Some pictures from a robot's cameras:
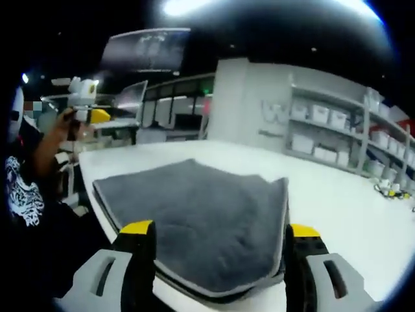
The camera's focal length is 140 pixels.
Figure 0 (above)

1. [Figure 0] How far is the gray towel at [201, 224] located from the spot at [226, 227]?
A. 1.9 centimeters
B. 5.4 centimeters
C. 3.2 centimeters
C
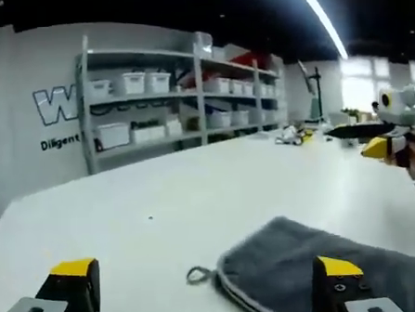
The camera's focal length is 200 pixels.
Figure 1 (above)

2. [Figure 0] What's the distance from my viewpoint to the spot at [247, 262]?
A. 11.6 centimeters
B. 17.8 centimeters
A
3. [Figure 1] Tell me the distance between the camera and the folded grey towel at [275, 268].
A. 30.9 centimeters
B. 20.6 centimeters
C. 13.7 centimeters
B
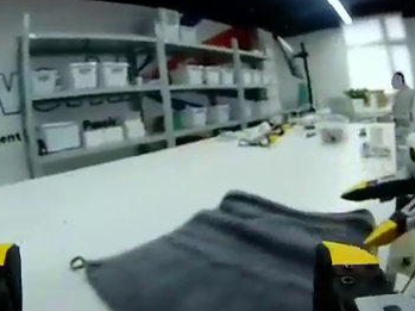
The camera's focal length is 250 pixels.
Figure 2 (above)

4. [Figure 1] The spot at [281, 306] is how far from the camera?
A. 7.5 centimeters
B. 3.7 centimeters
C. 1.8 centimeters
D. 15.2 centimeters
D
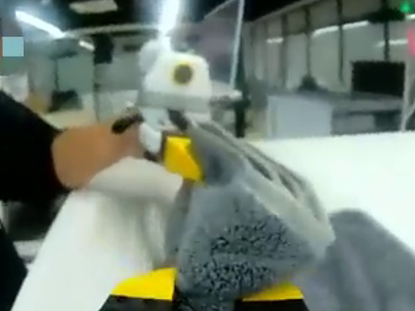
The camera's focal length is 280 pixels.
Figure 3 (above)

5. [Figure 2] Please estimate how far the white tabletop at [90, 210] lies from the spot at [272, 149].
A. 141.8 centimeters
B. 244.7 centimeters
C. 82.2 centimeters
C
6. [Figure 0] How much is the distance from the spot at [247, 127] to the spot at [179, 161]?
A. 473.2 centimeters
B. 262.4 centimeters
B
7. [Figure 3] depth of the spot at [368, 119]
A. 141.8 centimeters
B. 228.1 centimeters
B
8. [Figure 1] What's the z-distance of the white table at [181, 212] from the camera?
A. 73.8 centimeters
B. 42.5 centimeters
B
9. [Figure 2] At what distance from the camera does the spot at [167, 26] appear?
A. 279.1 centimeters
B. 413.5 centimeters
A
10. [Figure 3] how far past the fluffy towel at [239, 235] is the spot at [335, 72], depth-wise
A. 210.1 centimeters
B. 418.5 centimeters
B
